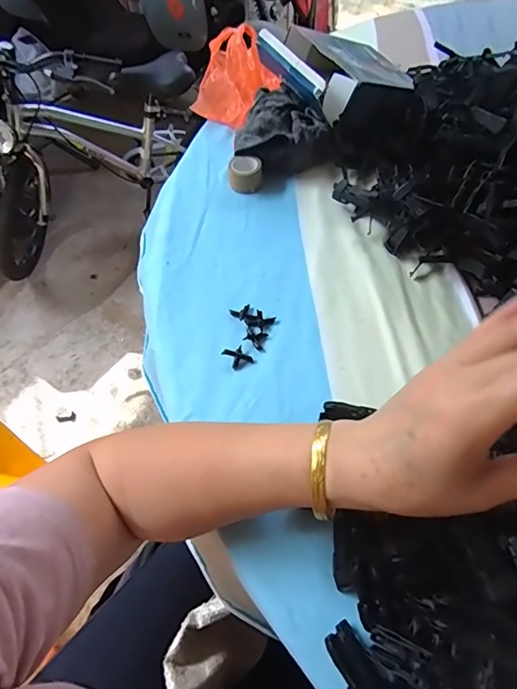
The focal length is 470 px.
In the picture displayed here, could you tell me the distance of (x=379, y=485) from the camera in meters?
0.23

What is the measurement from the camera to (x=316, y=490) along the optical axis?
0.26m

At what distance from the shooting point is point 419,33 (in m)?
0.75

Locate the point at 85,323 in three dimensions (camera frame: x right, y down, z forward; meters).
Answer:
(-0.576, -0.070, 1.560)

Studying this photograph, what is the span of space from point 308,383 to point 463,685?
0.21 meters

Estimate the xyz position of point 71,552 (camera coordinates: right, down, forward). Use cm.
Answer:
(-10.6, 11.8, 26.6)

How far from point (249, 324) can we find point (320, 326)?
6.4 cm

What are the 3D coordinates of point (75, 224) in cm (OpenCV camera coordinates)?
(-71.8, -47.3, 183.8)

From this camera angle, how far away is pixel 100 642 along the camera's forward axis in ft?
1.81

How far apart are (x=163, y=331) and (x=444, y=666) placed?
32.2cm

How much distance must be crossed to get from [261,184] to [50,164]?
178.2 cm

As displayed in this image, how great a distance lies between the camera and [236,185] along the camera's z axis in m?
0.53

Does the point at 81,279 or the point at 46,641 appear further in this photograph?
the point at 81,279

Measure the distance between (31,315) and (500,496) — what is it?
65.41 inches

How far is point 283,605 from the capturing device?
0.30 m

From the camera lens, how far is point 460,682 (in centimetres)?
25.8

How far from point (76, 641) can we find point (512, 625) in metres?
0.50

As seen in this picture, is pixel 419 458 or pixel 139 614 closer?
pixel 419 458

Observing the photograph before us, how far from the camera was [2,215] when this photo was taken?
1.32m

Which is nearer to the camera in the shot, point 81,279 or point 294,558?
point 294,558

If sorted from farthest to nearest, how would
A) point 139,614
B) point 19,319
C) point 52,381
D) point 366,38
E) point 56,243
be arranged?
point 56,243
point 19,319
point 52,381
point 366,38
point 139,614

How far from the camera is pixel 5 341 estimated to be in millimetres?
1520

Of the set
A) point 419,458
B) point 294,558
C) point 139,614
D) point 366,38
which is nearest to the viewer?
point 419,458
